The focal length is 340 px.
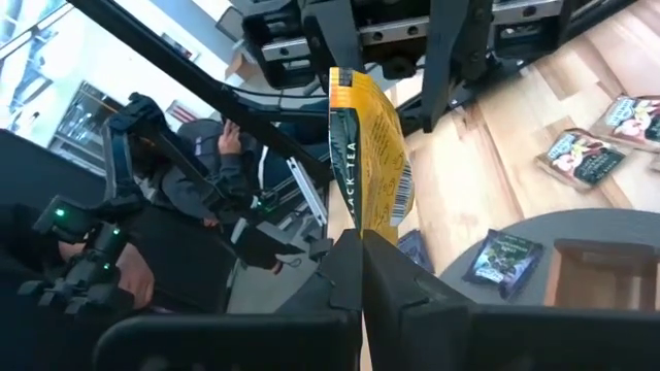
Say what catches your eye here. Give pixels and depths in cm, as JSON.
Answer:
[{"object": "person", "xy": [185, 194], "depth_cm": 141.0}]

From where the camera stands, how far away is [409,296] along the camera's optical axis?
64mm

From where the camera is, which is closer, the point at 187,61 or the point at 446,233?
the point at 446,233

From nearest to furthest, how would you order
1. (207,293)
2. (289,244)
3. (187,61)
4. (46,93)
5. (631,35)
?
(631,35), (187,61), (289,244), (207,293), (46,93)

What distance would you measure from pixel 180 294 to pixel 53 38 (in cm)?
339.9

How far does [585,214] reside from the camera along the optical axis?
1.151 ft

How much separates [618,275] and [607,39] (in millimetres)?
329

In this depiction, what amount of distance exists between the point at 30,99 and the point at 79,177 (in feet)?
8.853

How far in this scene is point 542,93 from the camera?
0.467m

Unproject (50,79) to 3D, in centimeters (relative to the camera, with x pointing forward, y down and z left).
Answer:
(367.1, -119.7, 307.1)

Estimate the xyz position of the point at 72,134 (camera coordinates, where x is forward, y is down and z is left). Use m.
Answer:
(3.848, -0.619, 2.955)

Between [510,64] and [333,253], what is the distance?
0.551 metres

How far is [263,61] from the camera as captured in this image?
21.9 cm

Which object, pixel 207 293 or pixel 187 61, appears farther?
pixel 207 293

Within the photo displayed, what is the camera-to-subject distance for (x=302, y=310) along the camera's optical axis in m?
0.058

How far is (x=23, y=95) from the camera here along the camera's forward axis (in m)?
3.637

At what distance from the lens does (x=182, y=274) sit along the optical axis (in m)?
2.147

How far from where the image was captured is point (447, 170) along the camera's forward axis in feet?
1.703
